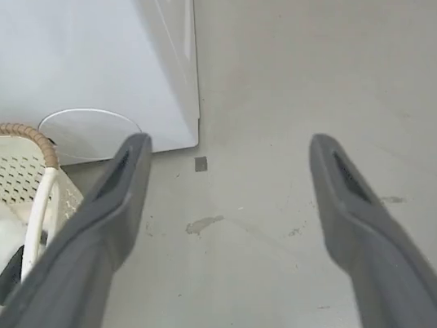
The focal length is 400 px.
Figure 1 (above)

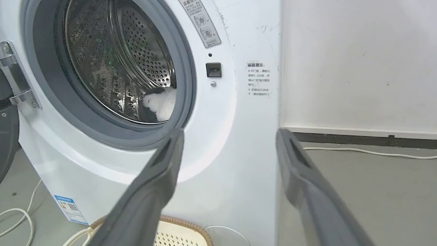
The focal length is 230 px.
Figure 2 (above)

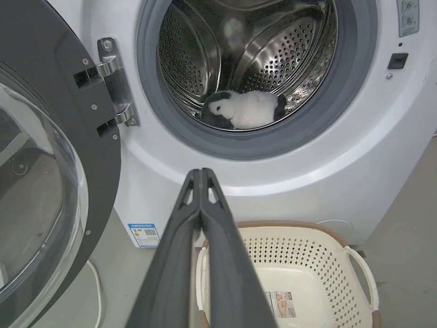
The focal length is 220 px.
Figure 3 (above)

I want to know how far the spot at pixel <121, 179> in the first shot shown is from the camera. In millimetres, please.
95
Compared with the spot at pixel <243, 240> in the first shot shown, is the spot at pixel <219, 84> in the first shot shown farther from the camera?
Yes
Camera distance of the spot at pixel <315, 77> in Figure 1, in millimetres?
553
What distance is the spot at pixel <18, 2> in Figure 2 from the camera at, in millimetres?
382
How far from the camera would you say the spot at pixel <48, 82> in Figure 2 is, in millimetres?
457
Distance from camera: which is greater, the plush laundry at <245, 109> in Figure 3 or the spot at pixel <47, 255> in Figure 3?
plush laundry at <245, 109> in Figure 3
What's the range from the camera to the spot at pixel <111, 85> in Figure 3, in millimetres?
330
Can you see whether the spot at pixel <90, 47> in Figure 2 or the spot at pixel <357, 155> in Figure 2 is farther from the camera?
spot at pixel <357, 155> in Figure 2
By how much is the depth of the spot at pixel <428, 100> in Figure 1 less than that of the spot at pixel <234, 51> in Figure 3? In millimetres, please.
133
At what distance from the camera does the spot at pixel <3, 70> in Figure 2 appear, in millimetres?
452
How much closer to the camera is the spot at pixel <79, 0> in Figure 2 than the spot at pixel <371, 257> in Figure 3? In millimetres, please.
135
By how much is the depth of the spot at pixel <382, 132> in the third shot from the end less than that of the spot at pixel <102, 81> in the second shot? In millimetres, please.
81
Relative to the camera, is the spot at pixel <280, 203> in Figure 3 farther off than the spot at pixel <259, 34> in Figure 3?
No
